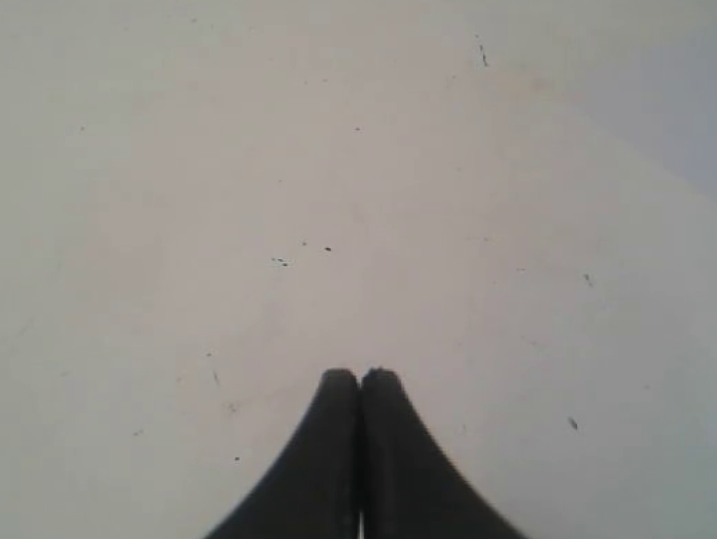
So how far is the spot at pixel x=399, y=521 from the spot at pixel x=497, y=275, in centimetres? Straight line: 25.1 centimeters.
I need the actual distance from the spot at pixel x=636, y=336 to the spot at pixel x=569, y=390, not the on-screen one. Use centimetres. I'd say 4.3 centimeters.
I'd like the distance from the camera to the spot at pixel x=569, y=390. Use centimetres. Looks like 27.4 centimeters.
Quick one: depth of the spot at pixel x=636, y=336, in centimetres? About 29.2 centimeters.
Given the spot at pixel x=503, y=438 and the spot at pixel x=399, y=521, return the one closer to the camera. The spot at pixel x=399, y=521 is in front.
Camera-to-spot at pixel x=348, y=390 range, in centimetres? 10.8 centimeters from the camera.
